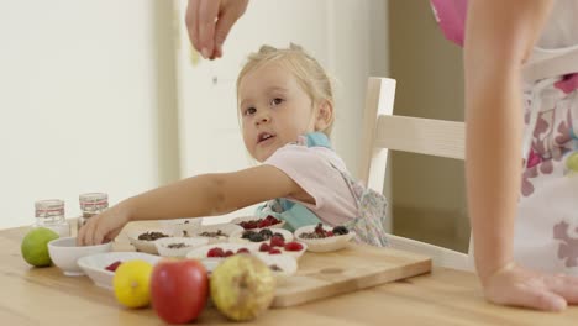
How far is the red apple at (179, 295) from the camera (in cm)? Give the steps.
Edge pixels: (179, 260), (179, 324)
Physical span ~ 7.8 cm
Span in the image = 324 - 260 = 64 px
Focal length ~ 1410 px
Depth = focal length * physical span / span in the image = 1410 * 7.8 / 64 = 171.8 cm
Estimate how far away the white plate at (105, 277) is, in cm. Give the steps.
Edge pixels: (82, 270), (161, 258)
Physical span ~ 11.3 cm
Span in the image = sqrt((161 - 82)**2 + (270 - 258)**2) = 80 px
Depth = focal length * physical span / span in the image = 1410 * 11.3 / 80 = 199.2 cm
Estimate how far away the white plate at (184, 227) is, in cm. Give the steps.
Edge pixels: (162, 227), (201, 225)
Physical span ~ 6.4 cm
Span in the image = sqrt((201 - 162)**2 + (227 - 225)**2) = 39 px
Depth = focal length * physical span / span in the image = 1410 * 6.4 / 39 = 231.4 cm
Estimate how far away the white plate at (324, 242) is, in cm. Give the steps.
Edge pixels: (294, 236), (354, 236)
Physical span ~ 8.7 cm
Span in the image = 354 - 294 = 60 px
Depth = focal length * physical span / span in the image = 1410 * 8.7 / 60 = 204.4 cm
